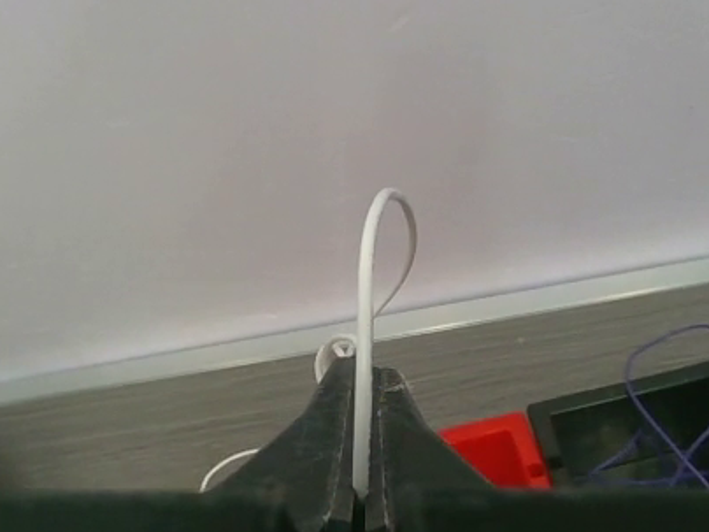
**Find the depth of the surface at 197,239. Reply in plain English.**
Somewhere near 46.8 cm.

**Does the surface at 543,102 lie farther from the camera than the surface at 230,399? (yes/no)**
no

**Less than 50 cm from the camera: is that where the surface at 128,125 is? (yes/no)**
yes

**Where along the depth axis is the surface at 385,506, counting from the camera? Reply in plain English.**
7.4 cm, roughly.

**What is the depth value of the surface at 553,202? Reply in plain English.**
Around 45.4 cm.

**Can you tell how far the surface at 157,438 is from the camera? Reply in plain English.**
Depth: 48.2 cm.

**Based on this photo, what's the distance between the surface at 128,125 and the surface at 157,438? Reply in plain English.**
Close to 21.7 cm.

